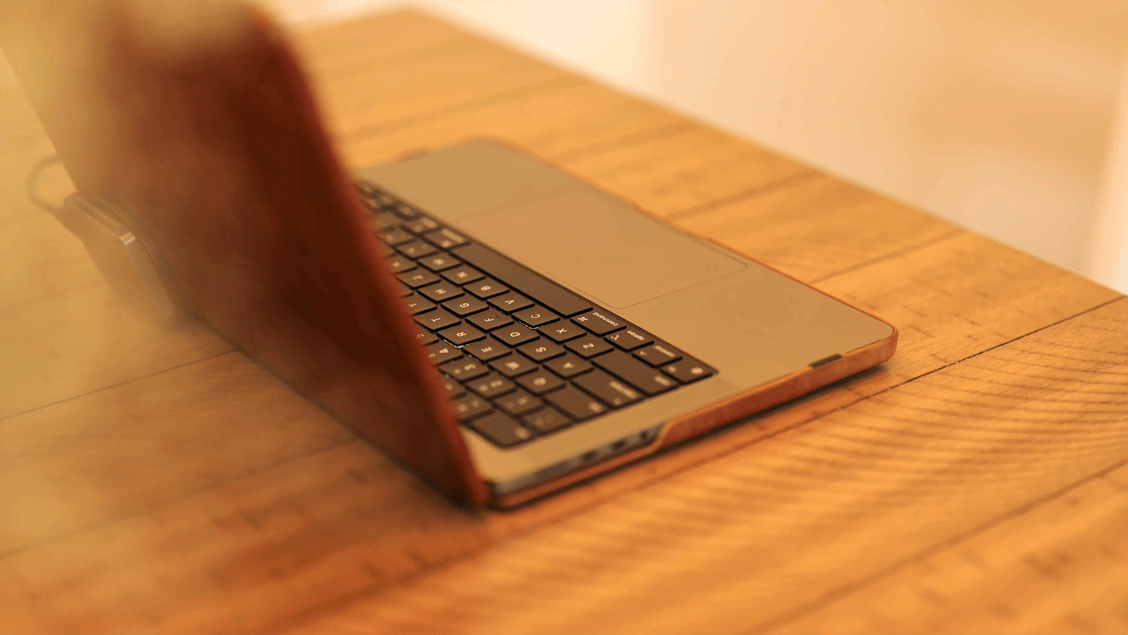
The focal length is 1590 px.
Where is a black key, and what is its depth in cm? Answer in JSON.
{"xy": [523, 280], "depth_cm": 80.1}
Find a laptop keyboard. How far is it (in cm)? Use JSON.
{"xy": [517, 335], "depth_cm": 74.5}
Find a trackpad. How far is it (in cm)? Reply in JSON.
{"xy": [600, 246], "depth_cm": 84.3}
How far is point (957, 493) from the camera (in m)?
0.678
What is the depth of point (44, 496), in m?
0.699
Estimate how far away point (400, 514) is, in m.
0.678
